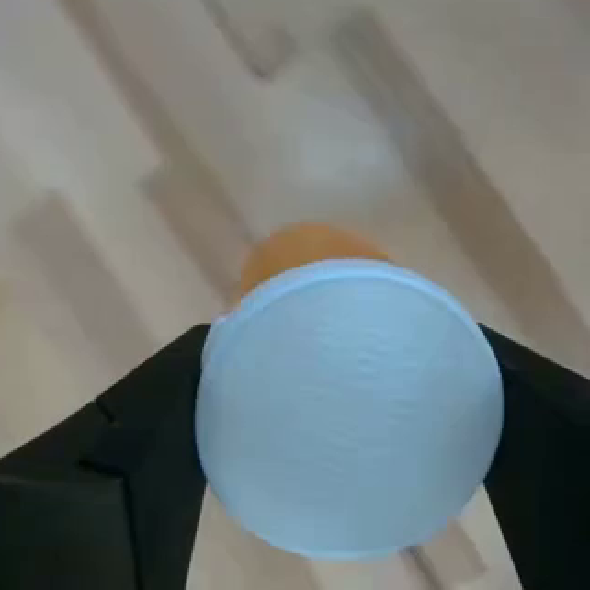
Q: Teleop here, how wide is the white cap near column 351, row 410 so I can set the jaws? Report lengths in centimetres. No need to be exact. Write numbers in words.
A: five centimetres
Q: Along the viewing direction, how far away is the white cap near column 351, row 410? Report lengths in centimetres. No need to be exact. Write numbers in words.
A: eight centimetres
